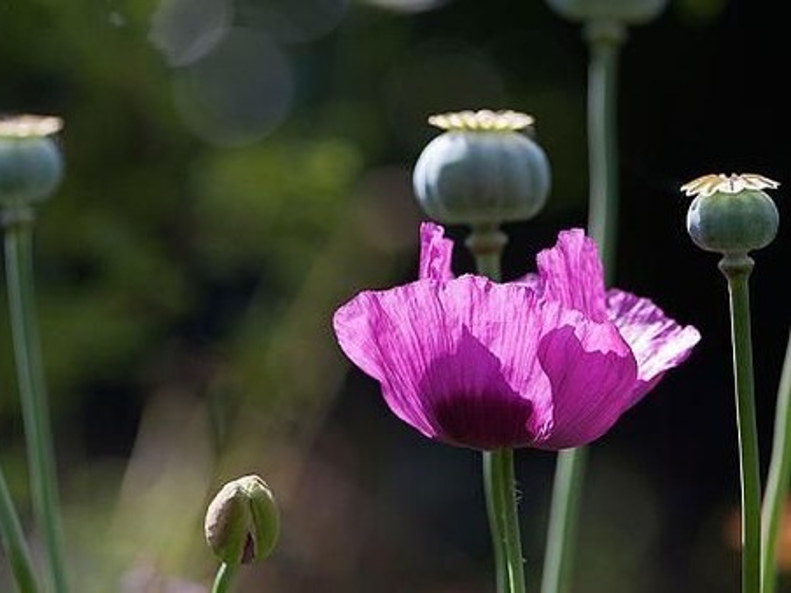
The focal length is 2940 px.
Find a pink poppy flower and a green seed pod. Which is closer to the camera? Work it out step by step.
Pink poppy flower: at (510, 348), depth ≈ 74.7 cm
Green seed pod: at (482, 170), depth ≈ 82.5 cm
Depths: 74.7 < 82.5
Answer: pink poppy flower
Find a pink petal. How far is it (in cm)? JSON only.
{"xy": [455, 359], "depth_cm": 74.7}
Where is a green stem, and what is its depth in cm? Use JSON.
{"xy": [602, 139], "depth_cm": 93.8}
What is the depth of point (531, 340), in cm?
74.3
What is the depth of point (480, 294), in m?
0.74
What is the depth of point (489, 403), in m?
0.74
